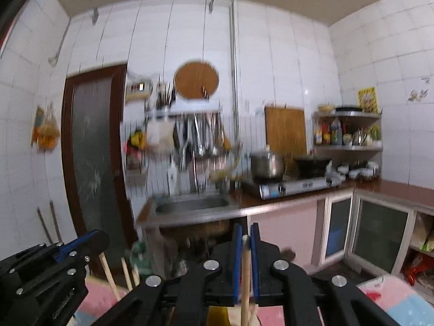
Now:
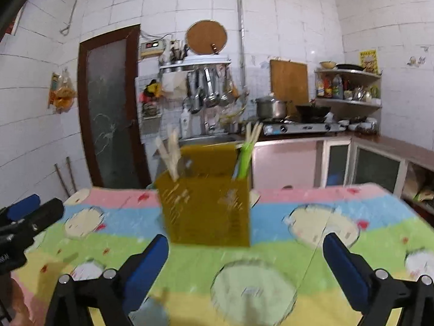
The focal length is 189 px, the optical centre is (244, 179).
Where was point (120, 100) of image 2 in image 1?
[103, 147]
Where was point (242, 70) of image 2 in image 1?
[234, 118]
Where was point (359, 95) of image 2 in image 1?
[360, 139]
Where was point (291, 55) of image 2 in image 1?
[286, 99]
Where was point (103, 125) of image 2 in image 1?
[87, 172]
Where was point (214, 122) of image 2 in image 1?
[205, 178]
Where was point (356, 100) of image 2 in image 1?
[356, 145]
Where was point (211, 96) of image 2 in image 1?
[200, 151]
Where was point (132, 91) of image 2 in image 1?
[117, 138]
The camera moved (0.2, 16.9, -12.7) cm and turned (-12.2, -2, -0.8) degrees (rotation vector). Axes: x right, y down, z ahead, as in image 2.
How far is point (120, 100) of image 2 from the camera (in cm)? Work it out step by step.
Same point in image 1: (103, 147)
Lens distortion: too large to triangulate
Estimated depth ≈ 126.5 cm
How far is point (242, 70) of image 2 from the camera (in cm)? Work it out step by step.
Same point in image 1: (234, 118)
Lens distortion: too large to triangulate
Estimated depth ≈ 148.4 cm
